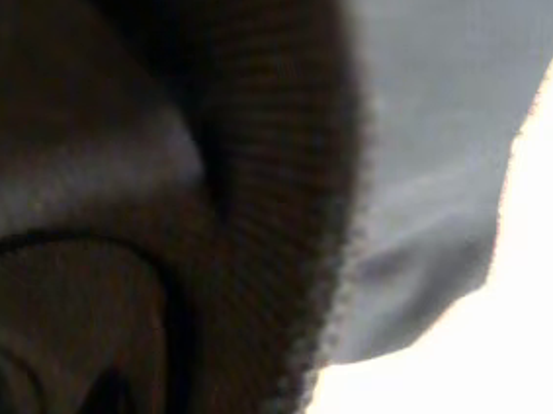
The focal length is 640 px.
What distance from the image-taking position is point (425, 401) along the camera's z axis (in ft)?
1.109

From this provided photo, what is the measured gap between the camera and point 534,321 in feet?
1.111

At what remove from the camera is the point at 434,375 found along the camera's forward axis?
0.329 meters

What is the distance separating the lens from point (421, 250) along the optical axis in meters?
0.259

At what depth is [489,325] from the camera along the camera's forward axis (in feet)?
1.045
